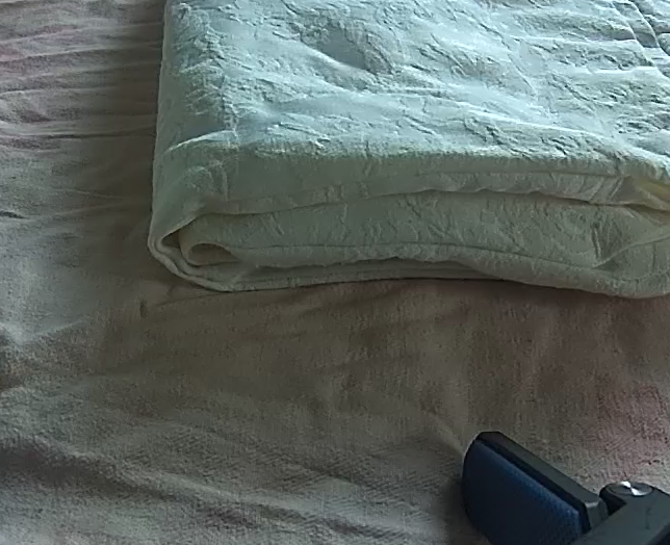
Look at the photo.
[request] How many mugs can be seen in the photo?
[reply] There are no mugs in the photo.
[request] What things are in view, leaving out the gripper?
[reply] A folded pale quilt or blanket and a wrinkled cloth.
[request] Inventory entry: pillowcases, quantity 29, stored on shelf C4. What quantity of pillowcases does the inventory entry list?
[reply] 29 pillowcases
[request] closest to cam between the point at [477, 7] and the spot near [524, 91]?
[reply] The spot near [524, 91].
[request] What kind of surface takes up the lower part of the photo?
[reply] A wrinkled, pinkish-beige cloth.
